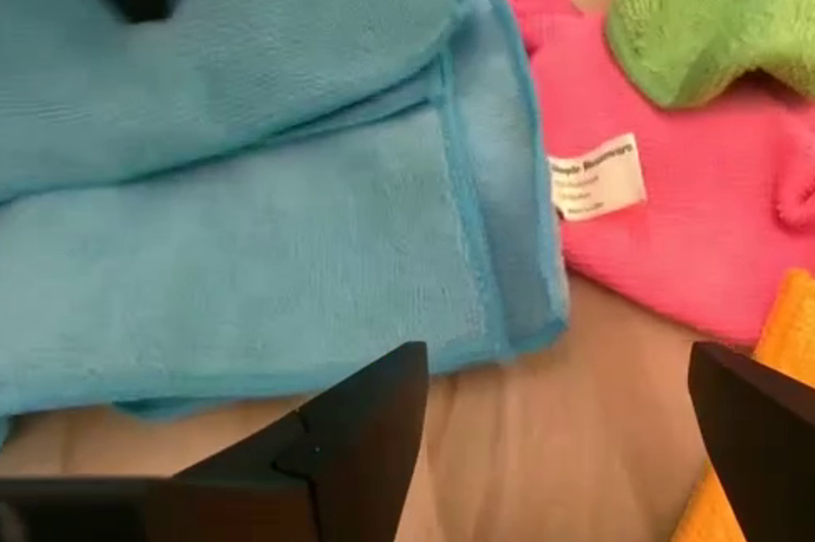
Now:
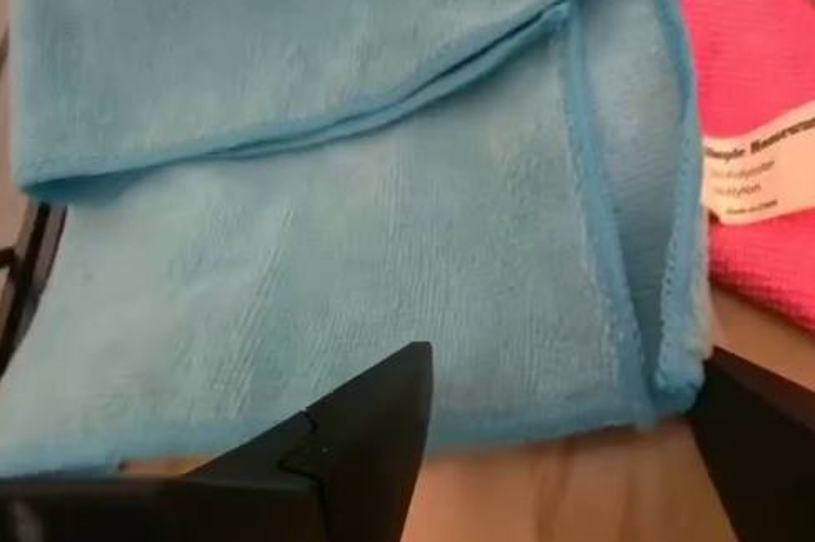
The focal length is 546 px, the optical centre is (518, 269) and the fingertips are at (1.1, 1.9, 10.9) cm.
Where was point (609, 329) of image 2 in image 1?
[478, 294]
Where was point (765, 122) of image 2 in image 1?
[592, 148]
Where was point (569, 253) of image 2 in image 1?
[448, 240]
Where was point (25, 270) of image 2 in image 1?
out of view
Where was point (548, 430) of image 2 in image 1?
[434, 370]
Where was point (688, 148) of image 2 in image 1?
[540, 164]
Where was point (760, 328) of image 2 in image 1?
[584, 292]
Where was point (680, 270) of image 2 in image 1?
[541, 249]
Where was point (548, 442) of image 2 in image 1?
[434, 379]
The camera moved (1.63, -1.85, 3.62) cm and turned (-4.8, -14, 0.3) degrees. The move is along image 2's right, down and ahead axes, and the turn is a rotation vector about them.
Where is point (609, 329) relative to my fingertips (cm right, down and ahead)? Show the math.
Match in image 1: (478, 294)
Lens distortion: small
Corrected for the turn = (478, 294) rotated by (4.8, 14, -0.3) degrees = (612, 248)
Parallax in y = 248 - 329 = -81 px
Pixels from centre = 248 - 269 = -21 px
Depth = (focal length × move down - pixels from centre × move ahead) / parallax = (546 × (-1.85) - (-21) × 3.62) / (-81) = (-1010.1 - (-76.02)) / (-81) = -934.08 / (-81) = 11.5 cm
Right of the camera = (x - centre x) × depth / focal length = (609 - 518) × 11.5 / 546 = 1.9 cm
Down from the camera = (y - centre y) × depth / focal length = (329 - 269) × 11.5 / 546 = 1.3 cm
From the fingertips = (right, down, depth) - fingertips = (1.9, 1.3, 11.5) - (1.1, 1.9, 10.9) = (0.8, -0.6, 0.6) cm
Between the fingers? maybe
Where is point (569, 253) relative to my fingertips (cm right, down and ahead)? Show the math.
Match in image 1: (448, 240)
Lens distortion: small
Corrected for the turn = (448, 240) rotated by (4.8, 14, -0.3) degrees = (582, 194)
Parallax in y = 194 - 253 = -59 px
Pixels from centre = 194 - 269 = -75 px
Depth = (focal length × move down - pixels from centre × move ahead) / parallax = (546 × (-1.85) - (-75) × 3.62) / (-59) = (-1010.1 - (-271.5)) / (-59) = -738.6 / (-59) = 12.5 cm
Right of the camera = (x - centre x) × depth / focal length = (569 - 518) × 12.5 / 546 = 1.2 cm
Down from the camera = (y - centre y) × depth / focal length = (253 - 269) × 12.5 / 546 = -0.4 cm
From the fingertips = (right, down, depth) - fingertips = (1.2, -0.4, 12.5) - (1.1, 1.9, 10.9) = (0.1, -2.3, 1.6) cm
Between the fingers? no
